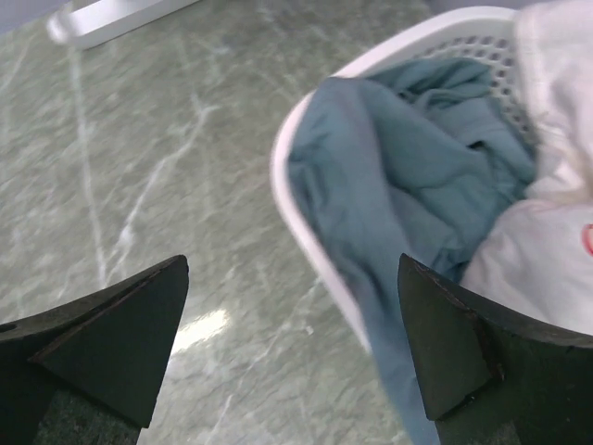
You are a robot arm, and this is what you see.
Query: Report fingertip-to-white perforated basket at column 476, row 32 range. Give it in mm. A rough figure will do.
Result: 242
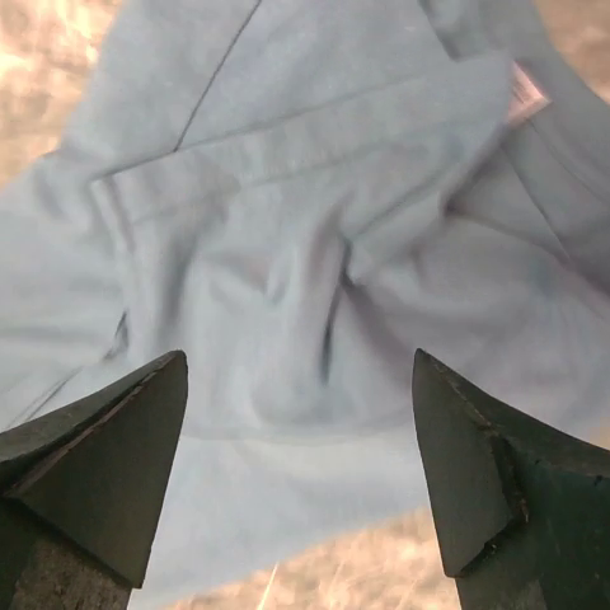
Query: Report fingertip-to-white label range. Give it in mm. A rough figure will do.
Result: 154
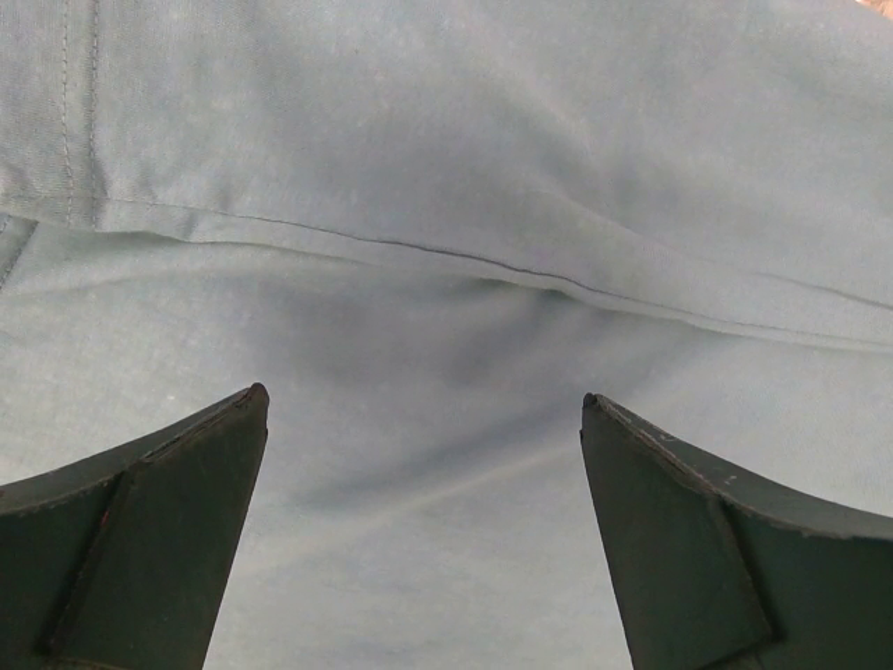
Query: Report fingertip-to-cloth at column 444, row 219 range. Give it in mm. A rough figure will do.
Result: 77
